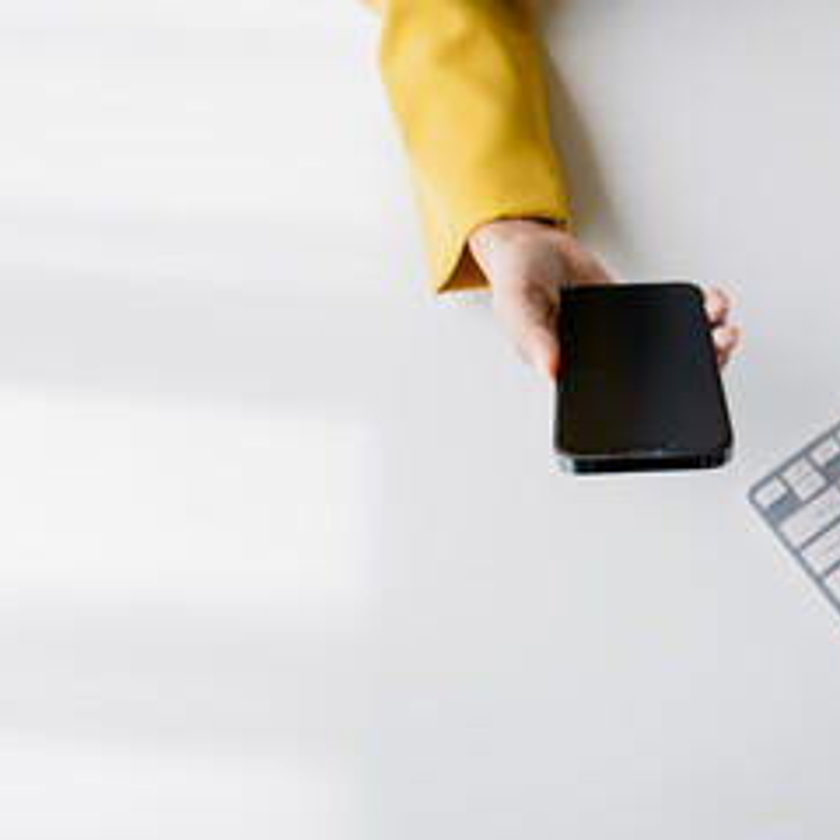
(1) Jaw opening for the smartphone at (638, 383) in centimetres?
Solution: around 7.8 cm
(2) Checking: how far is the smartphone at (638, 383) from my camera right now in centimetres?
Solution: around 70.9 cm
